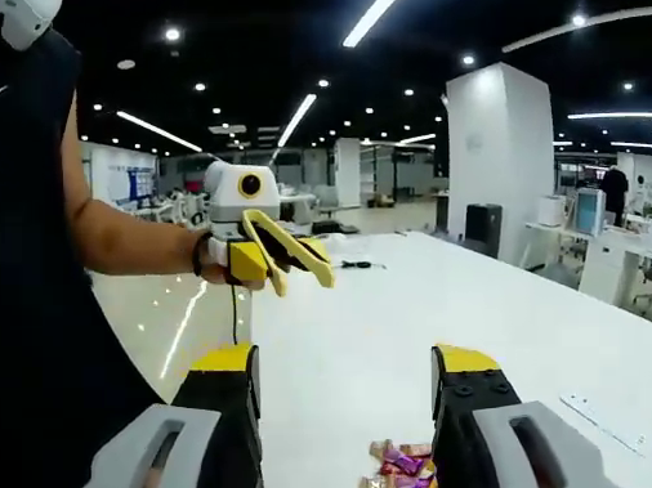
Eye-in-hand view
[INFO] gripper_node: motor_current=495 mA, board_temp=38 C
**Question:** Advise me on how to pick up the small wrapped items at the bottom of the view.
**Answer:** Grip one at a time and close gently so the wrapper and its contents aren't crushed.

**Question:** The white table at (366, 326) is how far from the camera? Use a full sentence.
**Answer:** The camera sees the white table at (366, 326) at a depth of 2.5 ft.

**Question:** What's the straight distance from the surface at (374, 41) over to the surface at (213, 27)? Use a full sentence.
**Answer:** The estimated distance from the surface at (213, 27) to the surface at (374, 41) is 6.0 ft.

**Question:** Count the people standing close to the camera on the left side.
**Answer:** One person

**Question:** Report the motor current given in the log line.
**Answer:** 495 mA

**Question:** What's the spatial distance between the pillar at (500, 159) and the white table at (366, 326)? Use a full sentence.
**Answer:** The distance separating the pillar at (500, 159) and the white table at (366, 326) is roughly 8.4 ft.

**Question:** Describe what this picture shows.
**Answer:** A person in dark clothing holds a yellow, white and black gripper device over a white table in a large office, with small colorful wrapped items between the jaws in the foreground.

